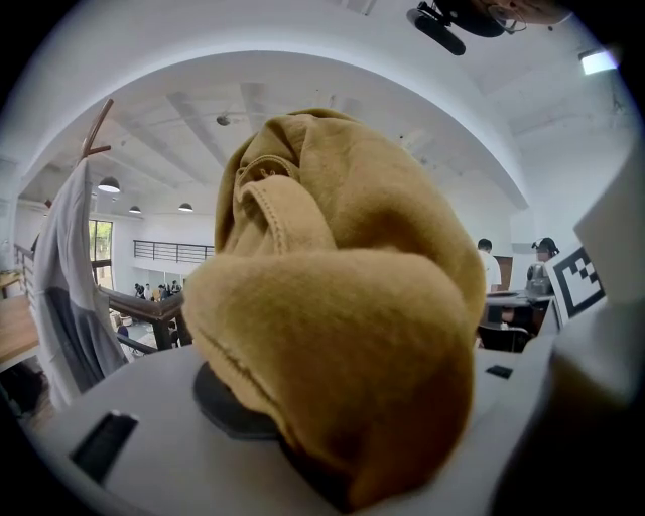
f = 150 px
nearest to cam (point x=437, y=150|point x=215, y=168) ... point x=437, y=150
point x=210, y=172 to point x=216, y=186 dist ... 3.1 feet
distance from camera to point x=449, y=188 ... 8.8 feet
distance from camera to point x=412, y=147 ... 7.1 feet
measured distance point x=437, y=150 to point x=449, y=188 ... 3.6 feet
